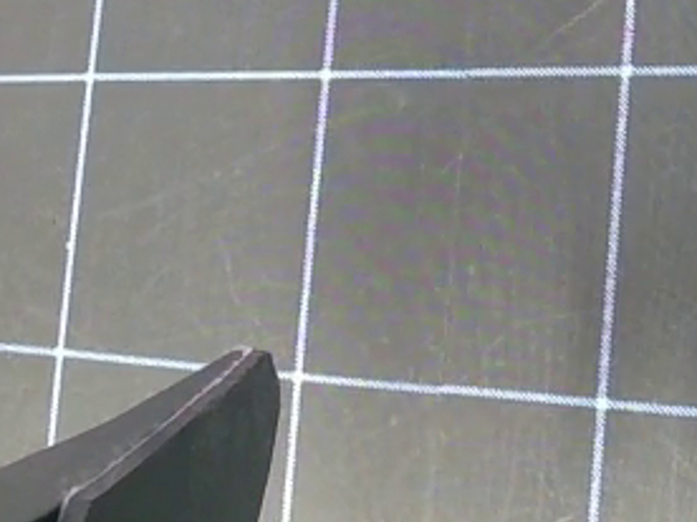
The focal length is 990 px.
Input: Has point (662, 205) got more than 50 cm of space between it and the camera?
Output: no
